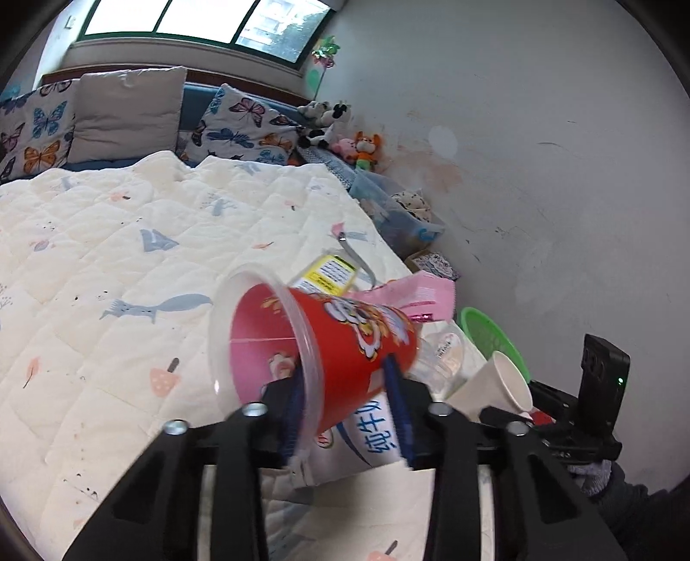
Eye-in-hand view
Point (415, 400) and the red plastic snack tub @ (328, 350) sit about 1.4 inches from each other.
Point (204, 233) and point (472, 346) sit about 16.5 inches from each other.
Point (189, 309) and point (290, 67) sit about 95.2 inches from each other.
